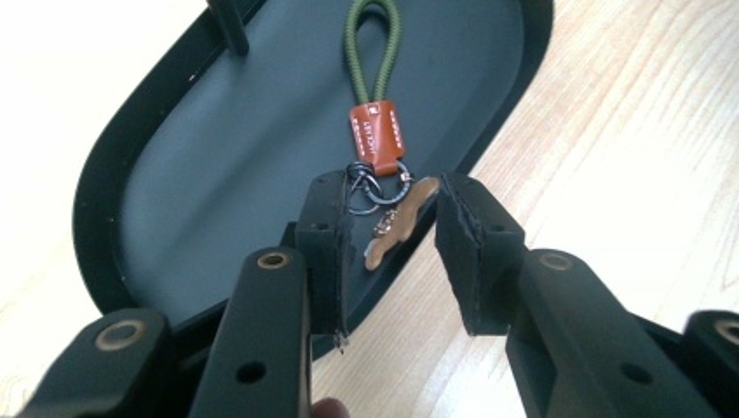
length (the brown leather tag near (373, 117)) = 4cm
